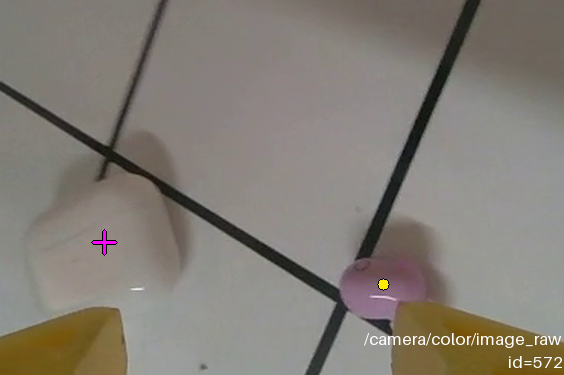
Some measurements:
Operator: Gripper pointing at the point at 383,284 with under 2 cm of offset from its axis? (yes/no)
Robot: no
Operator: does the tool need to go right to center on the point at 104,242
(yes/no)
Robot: no
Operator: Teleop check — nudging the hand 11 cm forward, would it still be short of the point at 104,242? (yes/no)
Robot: no
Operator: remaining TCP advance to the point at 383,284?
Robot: roughly 4.7 cm
